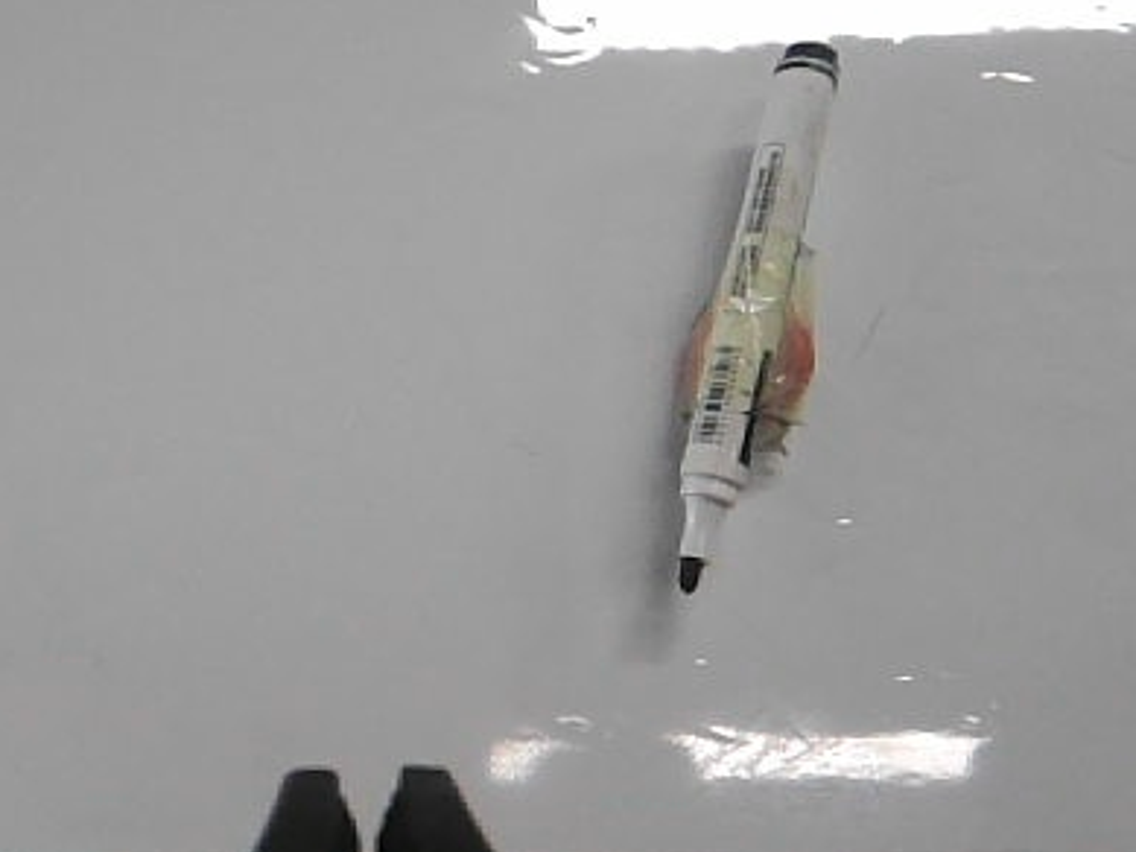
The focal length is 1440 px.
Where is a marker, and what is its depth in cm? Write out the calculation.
Position in the image: (751, 345)
Endpoints: (704, 312), (806, 321)
Size in pixels = √((806 - 704)² + (321 - 312)²) = 102 px
Actual size ≈ 2.4 cm
Distance from the camera = focal length × actual size / size in pixels = 1440 × 2.4 / 102 = 33.9 cm
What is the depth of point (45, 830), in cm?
32.5
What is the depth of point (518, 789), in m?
0.326
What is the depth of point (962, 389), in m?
0.351
